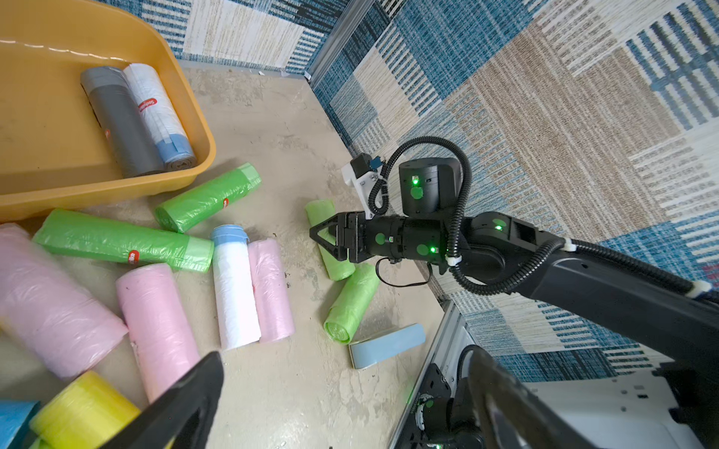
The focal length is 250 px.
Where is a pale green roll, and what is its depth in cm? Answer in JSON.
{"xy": [355, 296], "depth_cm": 41.9}
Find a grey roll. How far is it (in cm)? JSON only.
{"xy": [103, 81], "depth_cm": 30.7}
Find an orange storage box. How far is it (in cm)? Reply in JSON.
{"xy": [61, 38], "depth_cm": 31.5}
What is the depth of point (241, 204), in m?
0.405
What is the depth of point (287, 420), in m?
0.325
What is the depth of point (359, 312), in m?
0.411
